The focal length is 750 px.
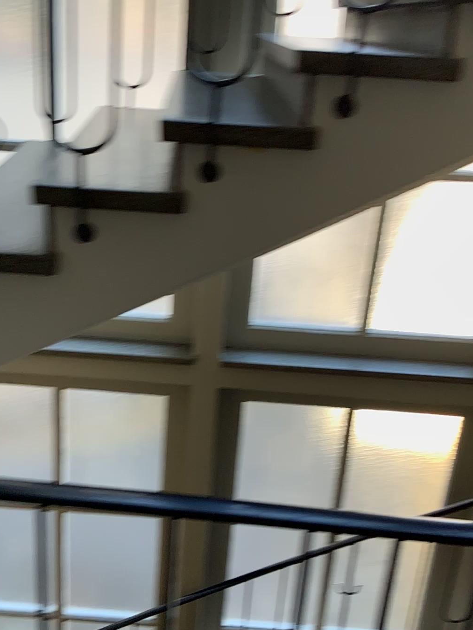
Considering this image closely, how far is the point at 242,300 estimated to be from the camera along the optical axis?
3.87 metres

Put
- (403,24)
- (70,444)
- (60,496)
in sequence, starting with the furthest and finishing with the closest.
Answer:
(70,444) → (403,24) → (60,496)

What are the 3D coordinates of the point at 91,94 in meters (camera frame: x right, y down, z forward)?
(-0.69, -1.06, 3.54)

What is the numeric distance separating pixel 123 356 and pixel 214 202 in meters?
2.33

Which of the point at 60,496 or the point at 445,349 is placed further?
the point at 445,349

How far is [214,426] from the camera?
160 inches

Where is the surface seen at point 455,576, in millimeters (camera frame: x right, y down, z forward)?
(1319, 1577, 4542)

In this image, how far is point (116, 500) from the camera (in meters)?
1.16

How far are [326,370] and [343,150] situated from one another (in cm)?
235

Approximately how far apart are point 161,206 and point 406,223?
7.77ft

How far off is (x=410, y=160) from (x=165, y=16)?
6.99 ft

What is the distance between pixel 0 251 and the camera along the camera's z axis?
177 cm

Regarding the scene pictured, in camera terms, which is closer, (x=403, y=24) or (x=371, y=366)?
(x=403, y=24)

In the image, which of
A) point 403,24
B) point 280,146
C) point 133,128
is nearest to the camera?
point 280,146

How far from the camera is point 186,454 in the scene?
4.23 m

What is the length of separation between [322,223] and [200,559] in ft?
11.0

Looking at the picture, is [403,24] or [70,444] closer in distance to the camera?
[403,24]

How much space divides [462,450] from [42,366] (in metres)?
2.48

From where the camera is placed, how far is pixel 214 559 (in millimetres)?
4636

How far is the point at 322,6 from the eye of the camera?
3291 millimetres

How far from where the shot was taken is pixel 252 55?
11.0 ft

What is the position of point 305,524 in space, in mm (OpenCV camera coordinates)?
(107, 326, 1163)

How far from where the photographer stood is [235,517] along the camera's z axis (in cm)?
114
